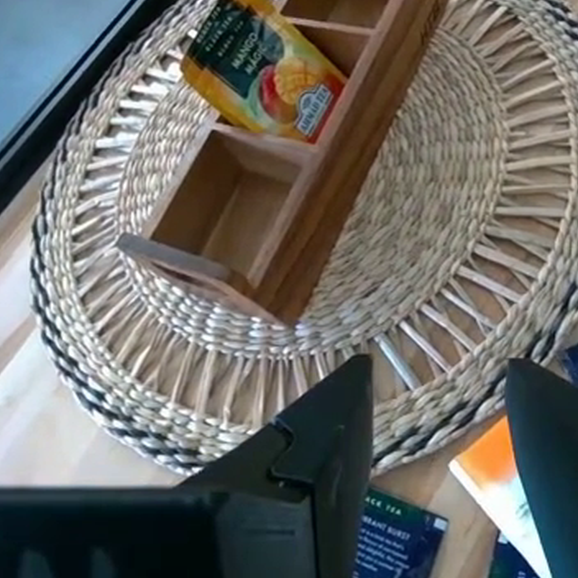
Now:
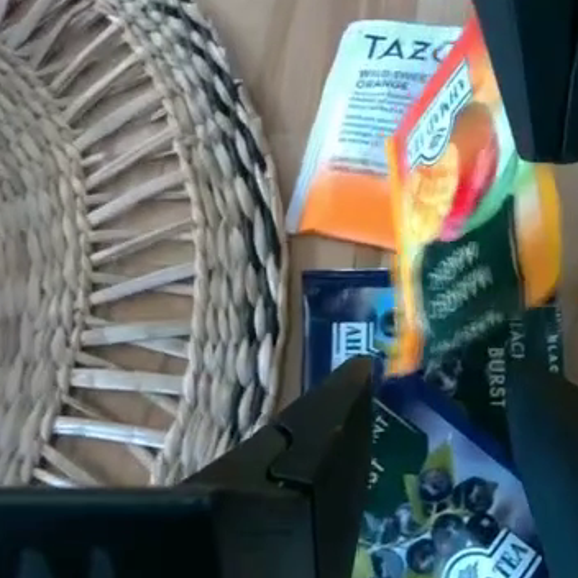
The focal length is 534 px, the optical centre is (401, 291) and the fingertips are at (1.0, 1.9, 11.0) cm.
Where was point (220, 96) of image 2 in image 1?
out of view
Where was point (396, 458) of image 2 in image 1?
out of view
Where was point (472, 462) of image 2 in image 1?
out of view
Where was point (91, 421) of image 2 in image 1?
[478, 274]
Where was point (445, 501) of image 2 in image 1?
out of view
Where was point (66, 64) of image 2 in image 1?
[514, 74]
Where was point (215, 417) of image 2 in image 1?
[555, 297]
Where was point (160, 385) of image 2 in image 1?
[525, 269]
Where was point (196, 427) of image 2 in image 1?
[541, 298]
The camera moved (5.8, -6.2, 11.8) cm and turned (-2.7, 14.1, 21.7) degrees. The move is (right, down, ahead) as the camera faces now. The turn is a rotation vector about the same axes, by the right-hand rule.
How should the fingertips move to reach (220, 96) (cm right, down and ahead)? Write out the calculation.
Match in image 1: out of view, so can't triangulate
Estimated depth ≈ 17.9 cm
Right of the camera = (x − centre x) × depth ÷ focal length = (220 − 401) × 17.9 ÷ 534 = -6.1 cm
Down from the camera = (y − centre y) × depth ÷ focal length = (96 − 291) × 17.9 ÷ 534 = -6.5 cm
From the fingertips = (right, down, depth) − fingertips = (-6.1, -6.5, 17.9) − (1.0, 1.9, 11.0) = (-7.1, -8.4, 6.9) cm
Would closing now pinch that exact spot? no
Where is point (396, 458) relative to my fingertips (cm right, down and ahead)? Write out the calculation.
Match in image 1: out of view, so can't triangulate
Estimated depth ≈ 14.4 cm
Right of the camera = (x − centre x) × depth ÷ focal length = (396 − 401) × 14.4 ÷ 534 = -0.1 cm
Down from the camera = (y − centre y) × depth ÷ focal length = (458 − 291) × 14.4 ÷ 534 = 4.5 cm
From the fingertips = (right, down, depth) − fingertips = (-0.1, 4.5, 14.4) − (1.0, 1.9, 11.0) = (-1.1, 2.6, 3.4) cm
Would closing now pinch that exact spot? no
